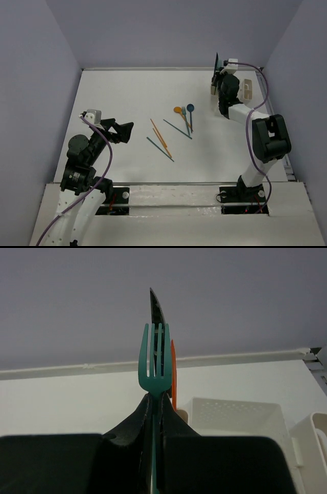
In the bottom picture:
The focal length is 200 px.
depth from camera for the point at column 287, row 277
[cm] The camera is 33.7 cm from the point at column 287, row 277.
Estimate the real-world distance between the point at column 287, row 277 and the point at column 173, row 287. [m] About 0.192 m.
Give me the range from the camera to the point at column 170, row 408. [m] 0.112 m from the camera.
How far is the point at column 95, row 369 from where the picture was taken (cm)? 46.2 cm.
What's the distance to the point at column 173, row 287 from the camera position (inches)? About 13.5 in.
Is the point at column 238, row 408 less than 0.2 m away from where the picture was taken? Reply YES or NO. NO
